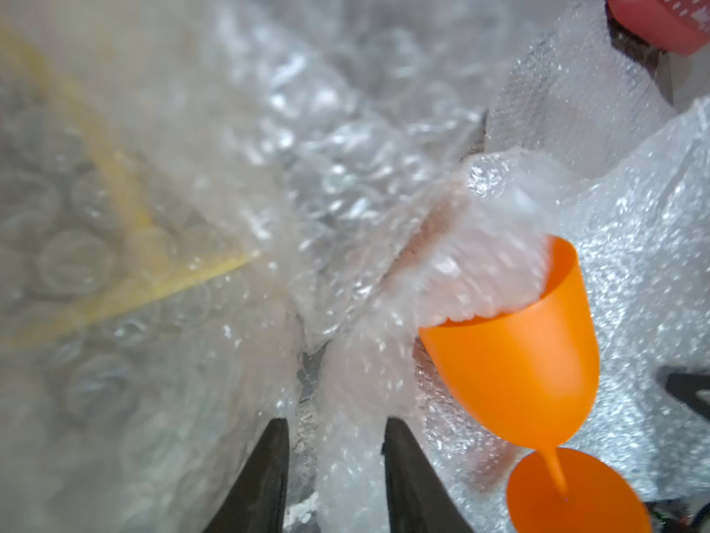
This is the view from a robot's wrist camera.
<question>Quick one: depth of pixel (668,47)?</question>
<answer>About 41 cm</answer>
<question>Work out how far pixel (627,49) is from the camera's viewpoint.</question>
<answer>About 40 cm</answer>
<question>Pixel (464,438) vs pixel (312,504): how much deeper into the scene is the first?</question>
<answer>About 6 cm</answer>
<question>depth of pixel (597,127)</question>
<answer>About 32 cm</answer>
<question>need distance pixel (464,438) to pixel (624,118)</question>
<answer>About 36 cm</answer>
